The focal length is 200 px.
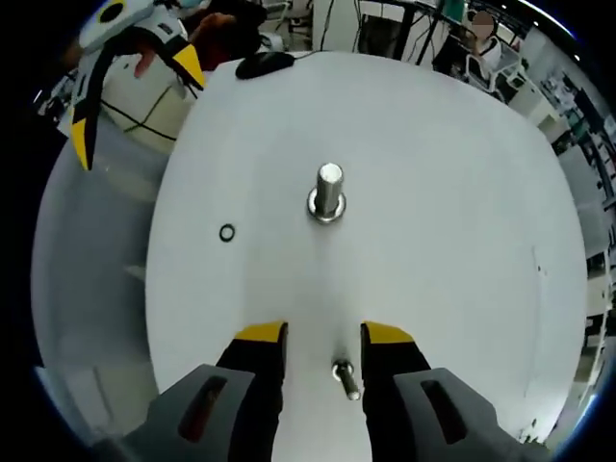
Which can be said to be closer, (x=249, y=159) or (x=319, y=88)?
(x=249, y=159)

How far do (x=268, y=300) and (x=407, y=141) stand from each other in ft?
0.828

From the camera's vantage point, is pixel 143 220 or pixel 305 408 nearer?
pixel 305 408

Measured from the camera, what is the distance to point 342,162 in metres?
0.215

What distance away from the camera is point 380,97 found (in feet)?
0.833

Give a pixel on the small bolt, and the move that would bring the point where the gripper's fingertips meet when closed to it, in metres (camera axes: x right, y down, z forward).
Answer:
(344, 378), offset (0.019, 0.052, 0.008)

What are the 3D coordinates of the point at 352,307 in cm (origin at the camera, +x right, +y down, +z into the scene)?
(3.4, 6.5, 17.4)

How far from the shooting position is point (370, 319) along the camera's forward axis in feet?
0.561

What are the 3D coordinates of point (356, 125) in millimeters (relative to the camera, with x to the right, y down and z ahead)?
(54, -142, 233)

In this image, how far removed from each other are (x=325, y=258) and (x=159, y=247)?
0.620ft

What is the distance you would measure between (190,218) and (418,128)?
320mm

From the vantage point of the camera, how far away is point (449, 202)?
206mm

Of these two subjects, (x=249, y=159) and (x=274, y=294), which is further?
(x=249, y=159)

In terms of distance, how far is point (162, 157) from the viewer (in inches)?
8.46

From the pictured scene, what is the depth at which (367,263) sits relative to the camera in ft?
0.608

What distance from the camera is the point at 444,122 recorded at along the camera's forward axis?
0.248m

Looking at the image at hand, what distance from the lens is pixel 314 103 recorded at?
0.799ft

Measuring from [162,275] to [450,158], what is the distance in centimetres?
39.4
